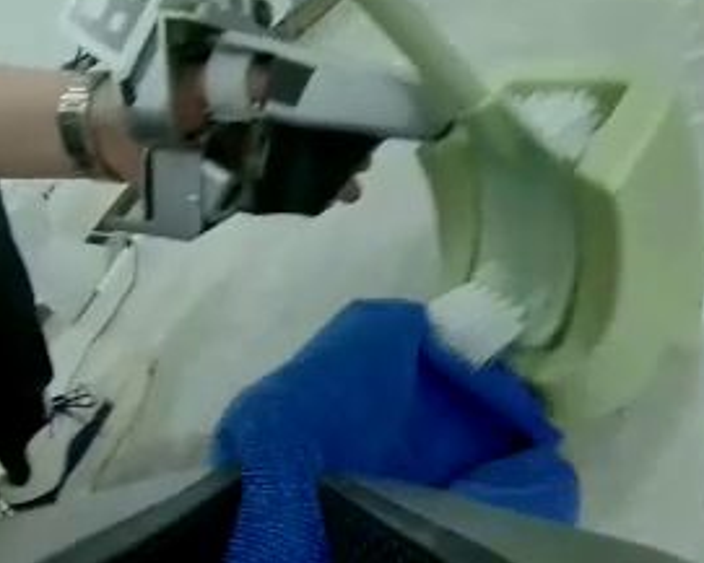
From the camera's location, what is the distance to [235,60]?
0.15 meters

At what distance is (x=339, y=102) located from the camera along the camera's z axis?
0.490 feet

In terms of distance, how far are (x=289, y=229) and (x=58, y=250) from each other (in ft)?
3.70

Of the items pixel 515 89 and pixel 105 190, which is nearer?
pixel 515 89

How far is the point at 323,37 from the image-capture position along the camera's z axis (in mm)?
1123

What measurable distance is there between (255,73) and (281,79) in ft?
0.04

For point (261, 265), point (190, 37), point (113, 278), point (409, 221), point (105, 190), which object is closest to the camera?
point (190, 37)

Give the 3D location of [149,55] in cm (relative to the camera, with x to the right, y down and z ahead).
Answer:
(-8.2, -9.6, 13.7)

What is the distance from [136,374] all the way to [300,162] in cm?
42.2

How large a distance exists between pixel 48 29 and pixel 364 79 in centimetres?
199.4

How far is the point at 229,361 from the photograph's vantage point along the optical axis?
0.38m

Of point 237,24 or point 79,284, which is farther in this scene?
point 79,284

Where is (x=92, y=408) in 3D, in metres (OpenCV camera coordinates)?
(-0.323, 0.165, 0.416)

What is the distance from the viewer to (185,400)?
1.267ft

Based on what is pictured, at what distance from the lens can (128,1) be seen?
0.13 meters

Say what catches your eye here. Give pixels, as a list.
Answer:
- cloth (367, 406)

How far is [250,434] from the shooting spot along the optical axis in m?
0.10

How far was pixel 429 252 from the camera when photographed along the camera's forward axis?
0.30m
